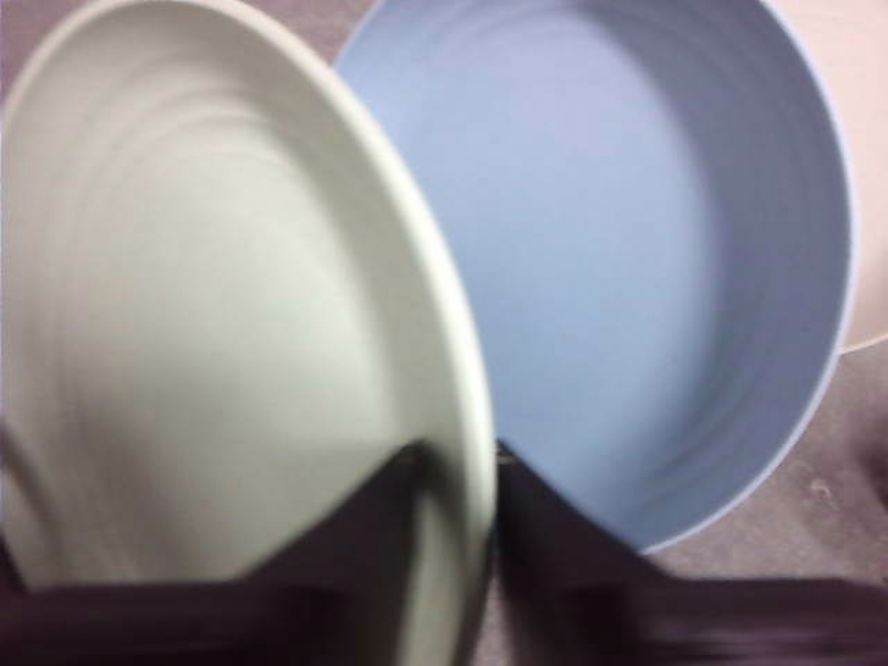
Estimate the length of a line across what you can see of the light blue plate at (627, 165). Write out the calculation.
True size ≈ 12.5 cm
Edges: (470, 296), (836, 137)
Size in the image = √((836 - 470)² + (296 - 137)²) = 399 px
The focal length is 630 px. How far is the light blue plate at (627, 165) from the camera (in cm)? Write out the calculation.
Depth = focal length × true size / size in the image = 630 × 12.5 / 399 = 19.7 cm
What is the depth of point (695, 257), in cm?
17.9
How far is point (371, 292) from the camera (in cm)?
13.4
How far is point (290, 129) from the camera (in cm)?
13.5
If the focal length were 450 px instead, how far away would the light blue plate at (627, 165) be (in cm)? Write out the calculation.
Depth = focal length × true size / size in the image = 450 × 12.5 / 399 = 14.1 cm
